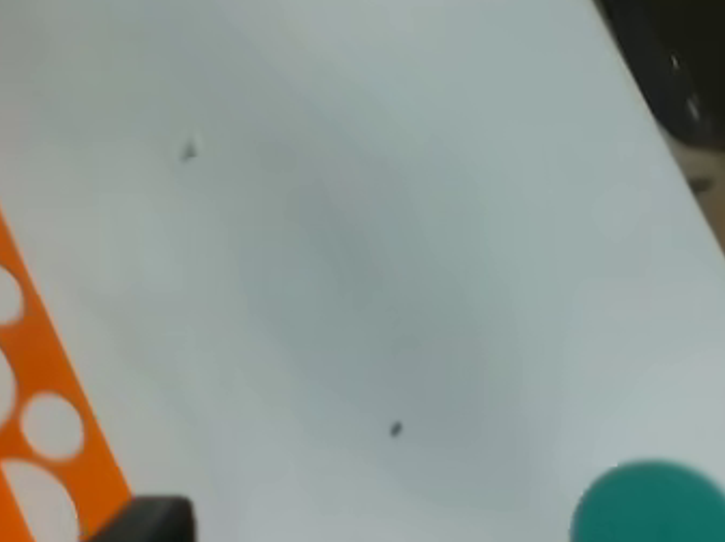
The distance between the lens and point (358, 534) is 44.3cm.
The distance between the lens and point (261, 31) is 52.1cm.
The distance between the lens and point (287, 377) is 45.2cm.
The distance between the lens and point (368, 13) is 57.7cm.
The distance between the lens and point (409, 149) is 55.6cm.
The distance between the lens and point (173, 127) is 46.6cm.
